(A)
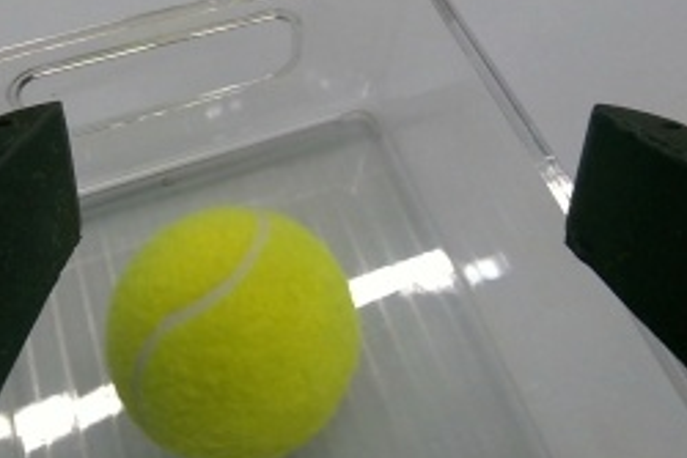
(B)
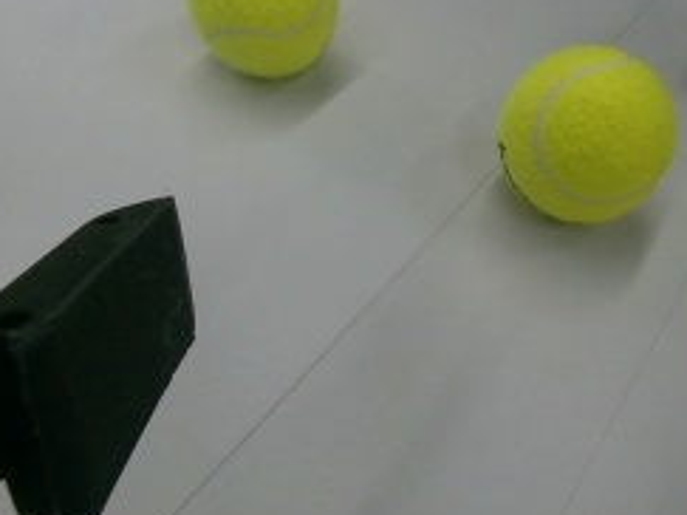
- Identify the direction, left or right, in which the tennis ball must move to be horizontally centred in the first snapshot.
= right
